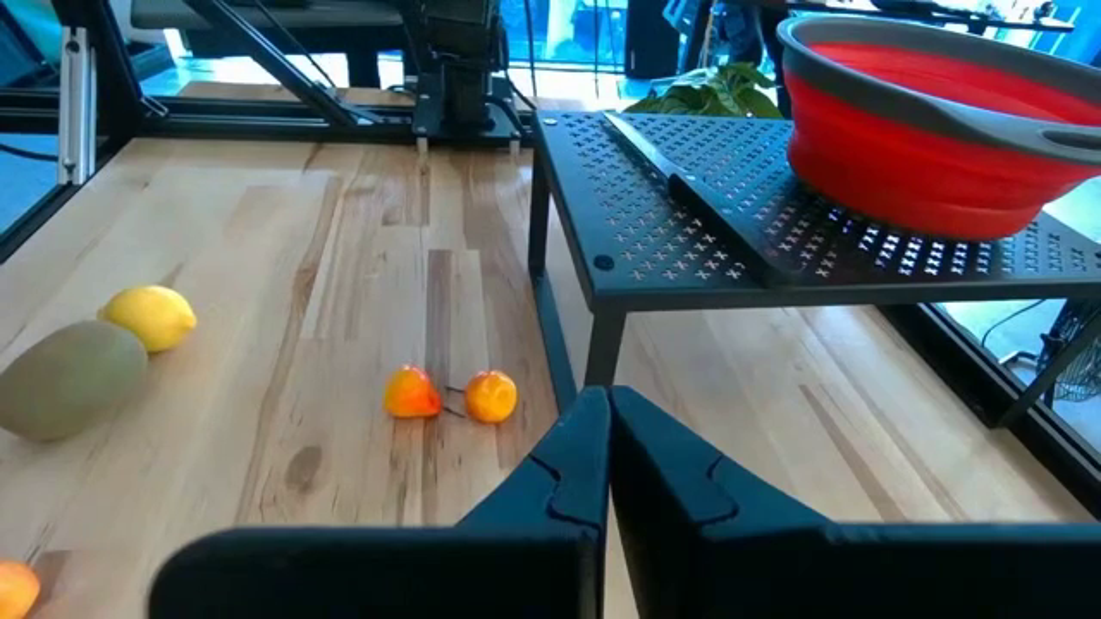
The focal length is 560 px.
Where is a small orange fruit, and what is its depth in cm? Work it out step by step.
Location: (491, 387)
Opposite edges: (491, 372), (491, 422)
Size in the image = 422 - 372 = 50 px
Physical size: about 3.0 cm
Distance from the camera = focal length * physical size / size in the image = 560 * 3.0 / 50 = 33.6 cm
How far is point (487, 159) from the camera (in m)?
0.64
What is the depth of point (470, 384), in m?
0.35
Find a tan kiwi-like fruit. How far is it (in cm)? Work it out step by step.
Location: (74, 377)
Opposite edges: (41, 340), (95, 422)
Size in the image = sqrt((95 - 41)^2 + (422 - 340)^2) = 98 px
Physical size: about 5.2 cm
Distance from the camera = focal length * physical size / size in the image = 560 * 5.2 / 98 = 29.7 cm
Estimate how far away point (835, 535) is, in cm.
3.5
